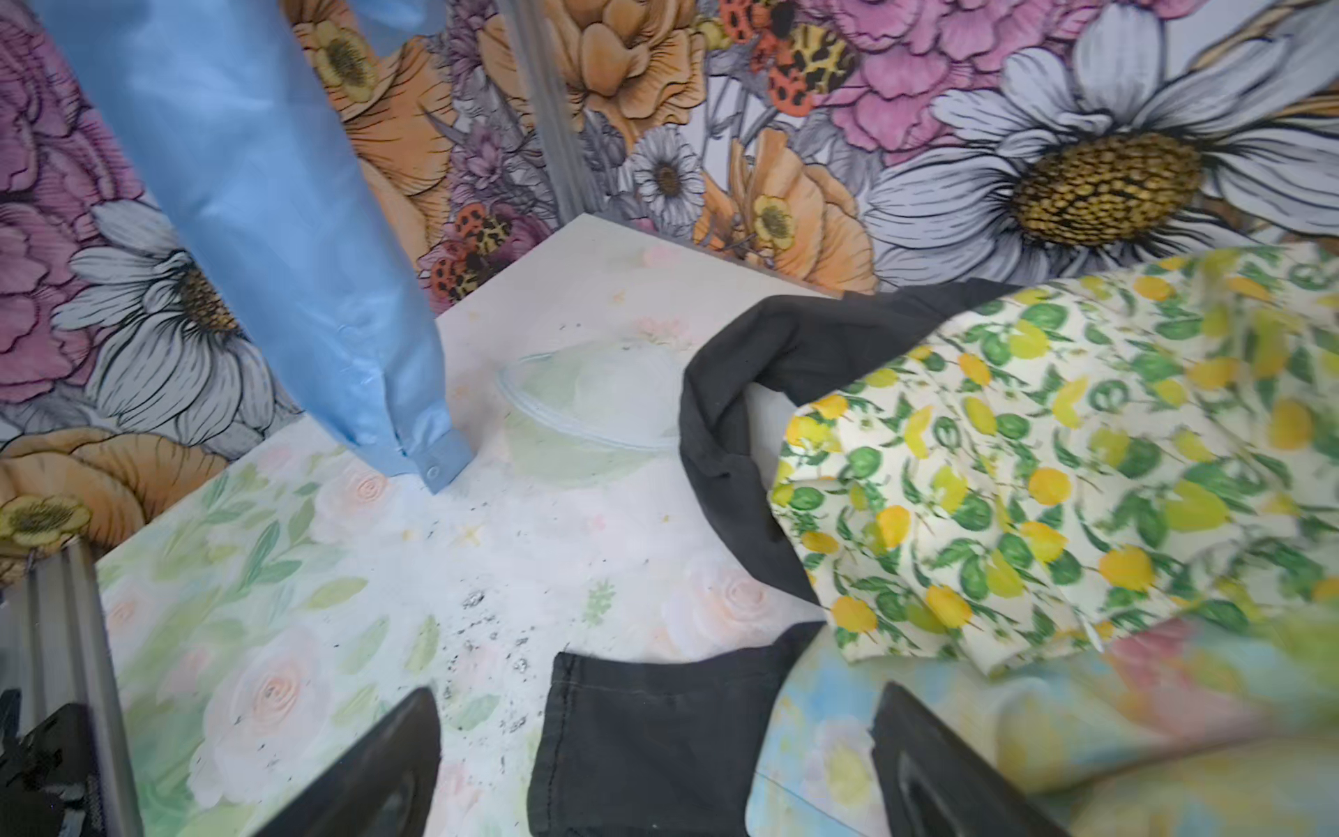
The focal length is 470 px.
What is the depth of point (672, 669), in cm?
31.6
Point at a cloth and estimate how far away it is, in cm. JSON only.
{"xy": [1076, 475], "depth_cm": 27.0}
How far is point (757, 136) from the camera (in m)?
0.503
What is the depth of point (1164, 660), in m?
0.217
